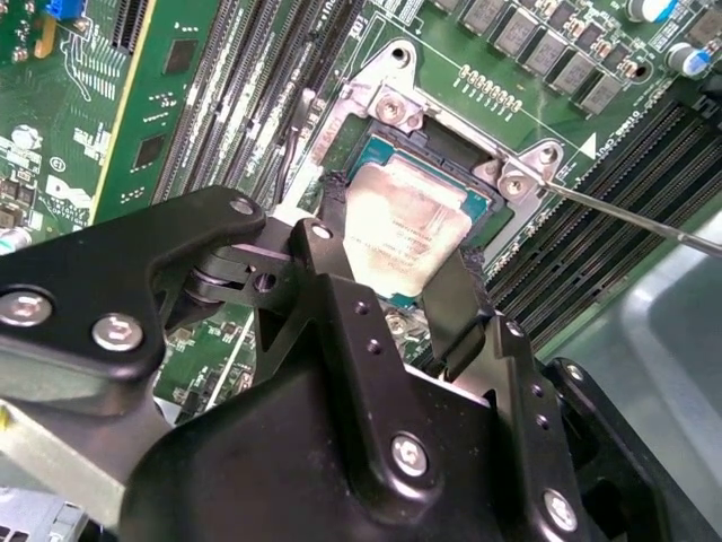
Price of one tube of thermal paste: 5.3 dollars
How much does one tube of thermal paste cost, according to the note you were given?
One tube of thermal paste costs 5.3 dollars.
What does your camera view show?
A black robotic gripper is positioned around a metal-topped processor at its socket on a green computer motherboard.
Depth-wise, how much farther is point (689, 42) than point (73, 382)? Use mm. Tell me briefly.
Roughly 64 mm farther from the camera.
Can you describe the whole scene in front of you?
My black gripper is reaching down over a green circuit board, with its fingers on either side of a processor with a silvery metal top. Rows of long dark slots run along both sides of the processor socket, and a thin metal rod extends to the right. A smooth grey surface is visible at the lower right.
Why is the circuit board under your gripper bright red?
It isn't red; it's green.
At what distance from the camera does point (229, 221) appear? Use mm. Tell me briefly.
Roughly 98 mm.
